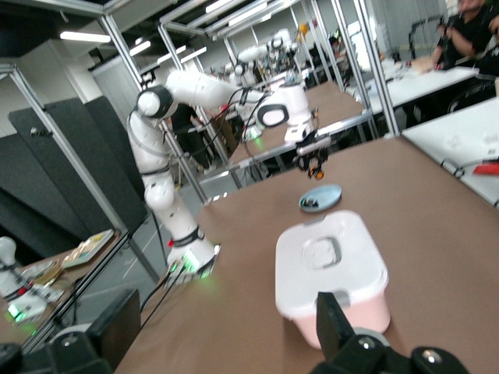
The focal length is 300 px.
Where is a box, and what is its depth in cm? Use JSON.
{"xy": [328, 253], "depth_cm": 70.0}
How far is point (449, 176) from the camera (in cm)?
105.6
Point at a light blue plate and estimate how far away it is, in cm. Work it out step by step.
Location: (326, 195)
Endpoints: (299, 206), (341, 191)
Size in pixels = sqrt((341 - 299)^2 + (206 - 191)^2) = 45 px
True size ≈ 18.7 cm
Depth = focal length * true size / size in pixels = 300 * 18.7 / 45 = 124.7 cm
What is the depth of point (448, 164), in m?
1.123
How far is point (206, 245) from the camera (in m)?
1.213
